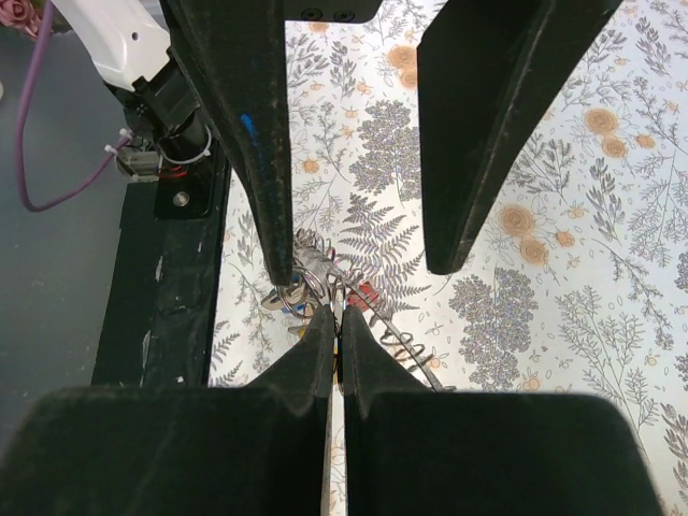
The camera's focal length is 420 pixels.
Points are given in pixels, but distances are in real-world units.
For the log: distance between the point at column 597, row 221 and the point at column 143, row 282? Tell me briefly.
Just about 51.5 centimeters.
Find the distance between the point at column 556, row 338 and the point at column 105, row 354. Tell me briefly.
About 47.0 centimeters, straight-line.
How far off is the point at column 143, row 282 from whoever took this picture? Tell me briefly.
Its depth is about 47.8 centimeters.
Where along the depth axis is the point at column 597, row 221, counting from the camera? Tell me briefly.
About 46.7 centimeters.
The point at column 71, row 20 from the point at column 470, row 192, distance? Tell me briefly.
approx 41.2 centimeters
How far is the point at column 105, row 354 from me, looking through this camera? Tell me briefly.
It's about 44.8 centimeters away.
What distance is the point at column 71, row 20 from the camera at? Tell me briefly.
Estimated at 35.9 centimeters.
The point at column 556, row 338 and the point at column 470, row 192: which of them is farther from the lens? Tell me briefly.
Farther: the point at column 556, row 338
